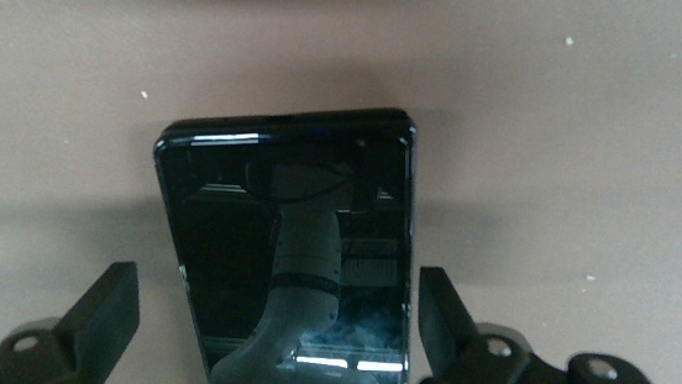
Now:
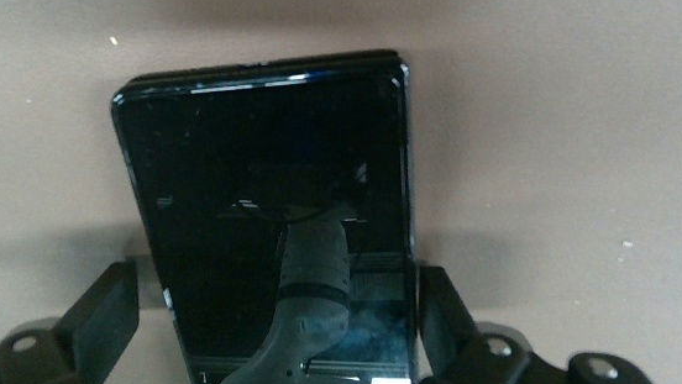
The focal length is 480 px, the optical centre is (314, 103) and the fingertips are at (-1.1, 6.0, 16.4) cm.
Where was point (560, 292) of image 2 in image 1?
[551, 272]
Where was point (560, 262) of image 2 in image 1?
[551, 244]
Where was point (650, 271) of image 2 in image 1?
[639, 256]
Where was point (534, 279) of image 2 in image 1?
[525, 259]
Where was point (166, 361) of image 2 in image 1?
[178, 333]
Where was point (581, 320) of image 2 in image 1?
[572, 302]
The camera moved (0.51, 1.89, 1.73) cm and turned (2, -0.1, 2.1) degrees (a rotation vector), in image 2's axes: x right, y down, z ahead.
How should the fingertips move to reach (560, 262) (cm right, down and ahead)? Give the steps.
Match in image 1: (551, 244)
Lens distortion: small
Corrected for the turn = (551, 244) rotated by (-2, 0.1, -2.1) degrees = (560, 254)
Disparity in y = 254 - 262 = -8 px, too small to triangulate
Estimated depth ≈ 14.4 cm
Right of the camera = (x - centre x) · depth / focal length = (560 - 314) · 14.4 / 480 = 7.4 cm
Down from the camera = (y - centre y) · depth / focal length = (262 - 103) · 14.4 / 480 = 4.8 cm
From the fingertips = (right, down, depth) - fingertips = (7.4, 4.8, 14.4) - (-1.1, 6.0, 16.4) = (8.5, -1.2, -2.0) cm
Is that point where the fingertips would close? no
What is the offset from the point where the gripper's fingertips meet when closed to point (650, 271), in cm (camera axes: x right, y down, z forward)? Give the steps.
Match in image 1: (639, 256)
Lens distortion: small
Corrected for the turn = (639, 256) rotated by (-2, 0.1, -2.1) degrees = (650, 263)
Disparity in y = 263 - 271 = -8 px, too small to triangulate
Estimated depth ≈ 14.5 cm
Right of the camera ≈ 10.3 cm
Down from the camera ≈ 5.1 cm
From the fingertips = (right, down, depth) - fingertips = (10.3, 5.1, 14.5) - (-1.1, 6.0, 16.4) = (11.4, -0.9, -1.9) cm
Is that point where the fingertips would close? no
